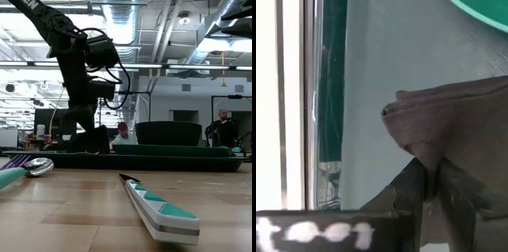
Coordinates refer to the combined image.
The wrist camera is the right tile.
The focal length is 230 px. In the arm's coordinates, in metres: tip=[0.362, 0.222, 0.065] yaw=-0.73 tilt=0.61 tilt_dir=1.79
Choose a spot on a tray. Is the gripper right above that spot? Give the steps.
Tray: at (375, 77)
Spot straight below the gripper: (458, 158)
Gap right in the image ≈ -0.086 m
Gap up in the image ≈ 0.064 m
Image right, in the arm's axes = (cos(yaw), sin(yaw)) = (cos(-0.73), sin(-0.73)) = (0.745, -0.667)
Image up, in the arm's axes = (-sin(yaw), cos(yaw)) = (0.667, 0.745)
Move = gap right × image right + gap up × image up = -0.086 × (0.745, -0.667) + 0.064 × (0.667, 0.745) = (-0.021, 0.105) m
Goal = tip + move = (0.362, 0.222) + (-0.021, 0.105) = (0.341, 0.327) m
Distance to move = √((-0.021)² + 0.105²) = 0.107 m
Lined up (within 0.02 m)? 0.107 ≥ 0.02, so no
